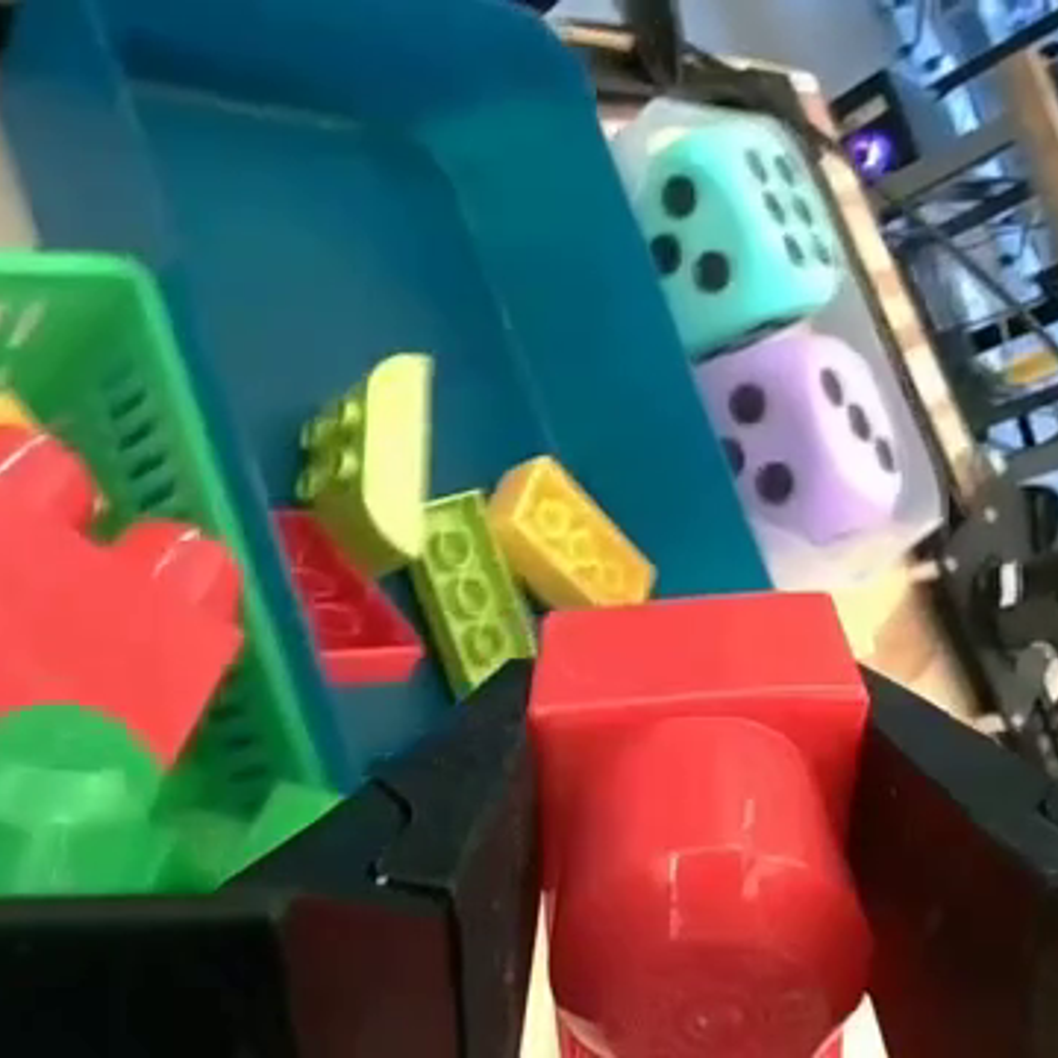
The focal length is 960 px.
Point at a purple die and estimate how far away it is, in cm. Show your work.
Position in the image: (789, 392)
Opposite edges: (770, 339), (845, 537)
Apparent size = √((845 - 770)² + (537 - 339)²) = 212 px
True size ≈ 8.3 cm
Distance = focal length · true size / apparent size = 960 · 8.3 / 212 = 37.6 cm
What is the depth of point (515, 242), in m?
0.368
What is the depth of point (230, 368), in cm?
27.9
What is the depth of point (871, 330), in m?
0.444
